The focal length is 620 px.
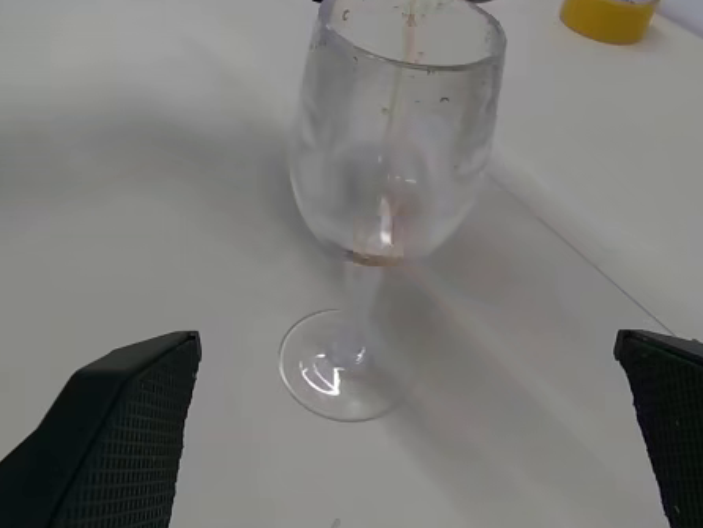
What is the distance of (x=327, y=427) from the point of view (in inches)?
11.48

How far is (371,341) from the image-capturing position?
1.089 feet

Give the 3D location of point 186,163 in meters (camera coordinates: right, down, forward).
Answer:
(-0.110, -0.067, 0.414)

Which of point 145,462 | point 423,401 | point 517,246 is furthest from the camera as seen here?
point 517,246

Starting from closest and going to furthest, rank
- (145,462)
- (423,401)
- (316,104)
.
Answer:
1. (145,462)
2. (316,104)
3. (423,401)

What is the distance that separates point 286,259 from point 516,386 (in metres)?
0.147

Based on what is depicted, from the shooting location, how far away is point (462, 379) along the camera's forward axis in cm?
32.4

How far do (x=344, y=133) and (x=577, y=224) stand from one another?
276 mm

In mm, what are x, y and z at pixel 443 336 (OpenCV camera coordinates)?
(50, 40, 342)

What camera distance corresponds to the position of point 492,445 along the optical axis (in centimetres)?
29.8

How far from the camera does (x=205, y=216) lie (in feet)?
1.248

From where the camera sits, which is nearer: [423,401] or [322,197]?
[322,197]

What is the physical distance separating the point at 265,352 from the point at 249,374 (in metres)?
0.016

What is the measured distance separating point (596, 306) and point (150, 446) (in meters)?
0.345

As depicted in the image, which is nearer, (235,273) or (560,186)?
(235,273)

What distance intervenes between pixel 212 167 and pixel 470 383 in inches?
8.67

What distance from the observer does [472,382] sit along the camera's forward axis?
32.3 centimetres

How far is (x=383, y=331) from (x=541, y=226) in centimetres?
15.4

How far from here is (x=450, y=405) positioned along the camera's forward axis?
12.23 inches

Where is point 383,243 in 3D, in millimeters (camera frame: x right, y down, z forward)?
(11, -7, 225)

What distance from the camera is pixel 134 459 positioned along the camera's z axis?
2.90 inches

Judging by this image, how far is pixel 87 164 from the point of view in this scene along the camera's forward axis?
1.312ft

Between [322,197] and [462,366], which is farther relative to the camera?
[462,366]
